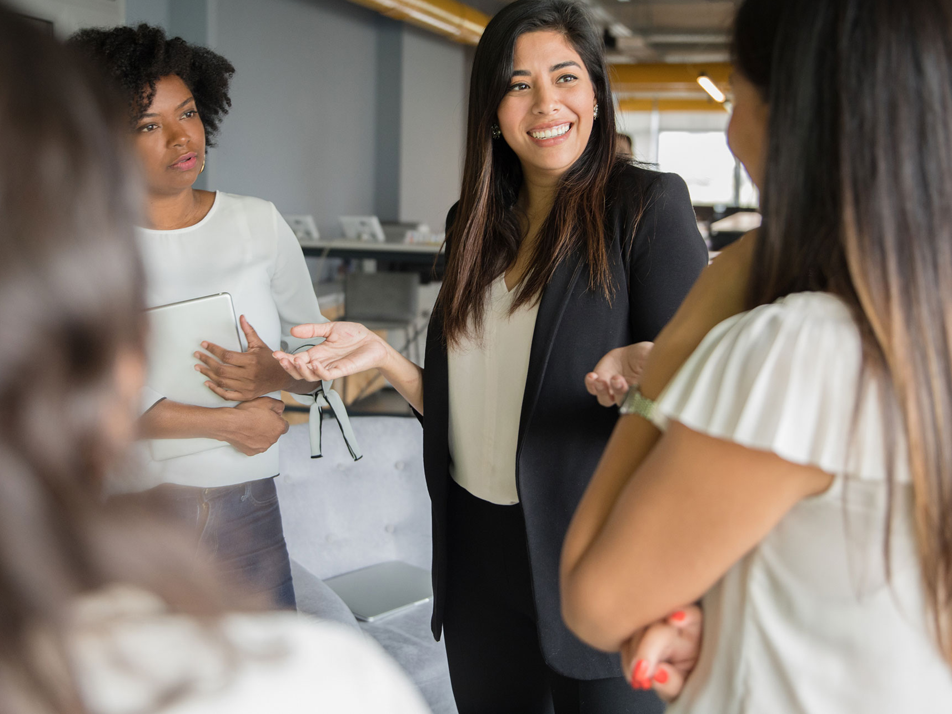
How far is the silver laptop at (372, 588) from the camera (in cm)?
238.5
